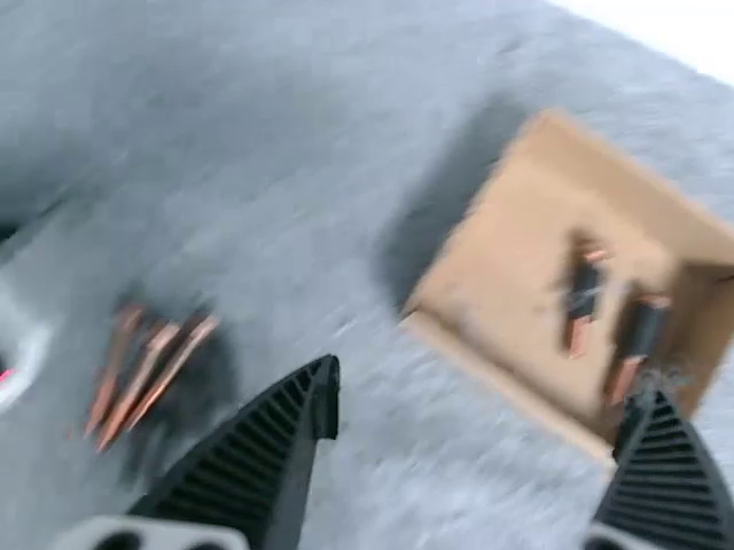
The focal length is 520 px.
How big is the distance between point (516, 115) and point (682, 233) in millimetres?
128

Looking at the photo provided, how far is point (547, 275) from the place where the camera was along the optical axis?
0.326m

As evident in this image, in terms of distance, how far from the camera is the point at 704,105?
14.15 inches

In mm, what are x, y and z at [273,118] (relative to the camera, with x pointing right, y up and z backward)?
(-69, 102, -335)

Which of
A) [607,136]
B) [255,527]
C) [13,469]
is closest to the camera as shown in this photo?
[255,527]

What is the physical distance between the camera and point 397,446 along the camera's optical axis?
0.298 meters

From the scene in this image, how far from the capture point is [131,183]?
0.319 m

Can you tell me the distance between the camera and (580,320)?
31.9 cm

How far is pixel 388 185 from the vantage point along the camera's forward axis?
13.05 inches

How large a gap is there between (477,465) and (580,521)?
0.067m

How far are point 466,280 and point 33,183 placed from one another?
0.271 metres

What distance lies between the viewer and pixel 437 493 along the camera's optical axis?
0.295 meters

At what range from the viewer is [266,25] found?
0.347 meters

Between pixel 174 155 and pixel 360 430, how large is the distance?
204 millimetres

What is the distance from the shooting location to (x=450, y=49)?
0.354 m

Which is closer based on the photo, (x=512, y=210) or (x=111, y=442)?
(x=111, y=442)

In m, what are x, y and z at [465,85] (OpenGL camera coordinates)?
(0.057, 0.128, -0.349)

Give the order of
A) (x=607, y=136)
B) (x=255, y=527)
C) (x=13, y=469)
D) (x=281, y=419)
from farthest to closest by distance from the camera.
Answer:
1. (x=607, y=136)
2. (x=13, y=469)
3. (x=281, y=419)
4. (x=255, y=527)

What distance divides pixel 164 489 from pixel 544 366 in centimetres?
26.9

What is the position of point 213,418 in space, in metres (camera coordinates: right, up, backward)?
(-0.096, -0.082, -0.297)

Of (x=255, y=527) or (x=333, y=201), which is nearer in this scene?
(x=255, y=527)

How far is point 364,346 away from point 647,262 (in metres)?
0.189
